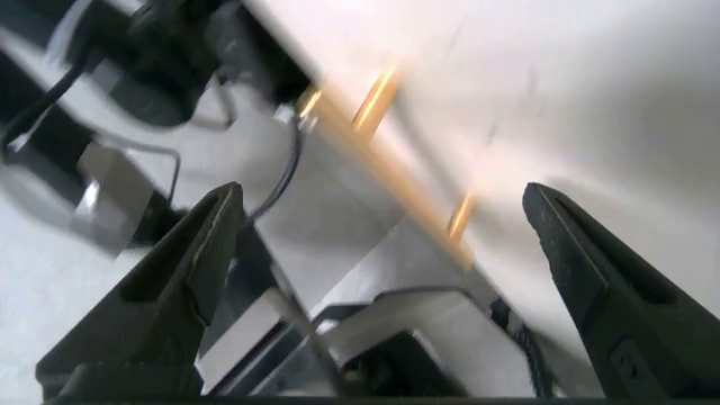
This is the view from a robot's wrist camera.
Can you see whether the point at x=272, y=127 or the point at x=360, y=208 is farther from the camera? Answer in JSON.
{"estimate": "point at x=360, y=208"}

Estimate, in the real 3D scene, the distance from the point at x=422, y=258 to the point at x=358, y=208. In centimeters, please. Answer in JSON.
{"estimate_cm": 19.2}

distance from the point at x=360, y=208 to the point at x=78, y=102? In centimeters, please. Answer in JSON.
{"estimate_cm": 56.9}

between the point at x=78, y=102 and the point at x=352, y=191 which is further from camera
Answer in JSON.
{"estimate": "point at x=352, y=191"}

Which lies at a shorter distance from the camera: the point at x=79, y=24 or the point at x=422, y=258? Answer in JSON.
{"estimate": "point at x=79, y=24"}

